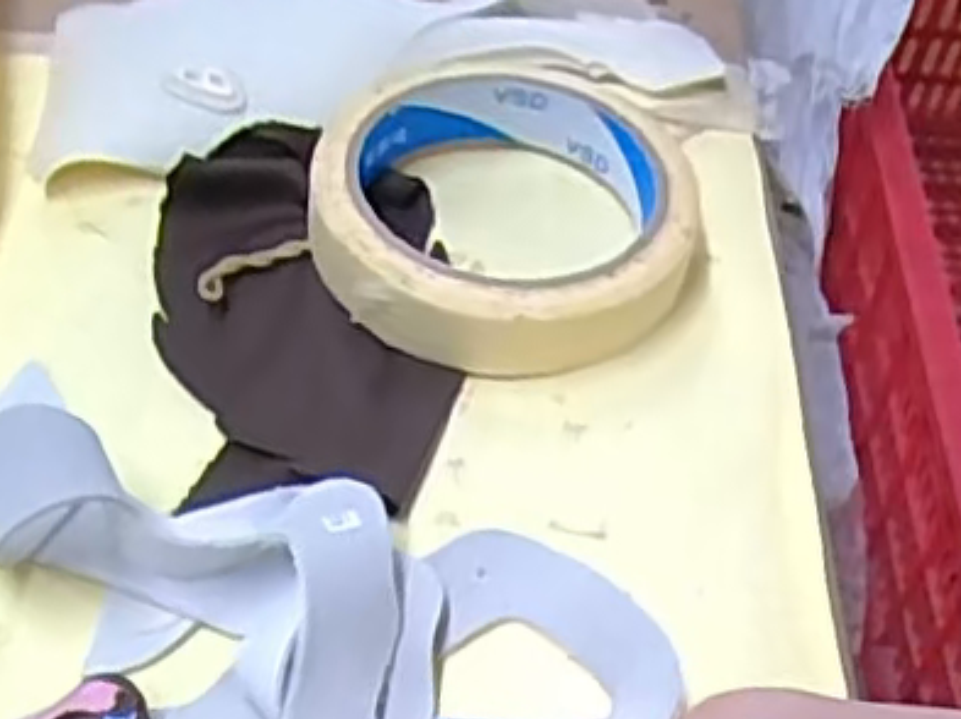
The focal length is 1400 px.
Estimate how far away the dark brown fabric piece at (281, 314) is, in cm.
35.1
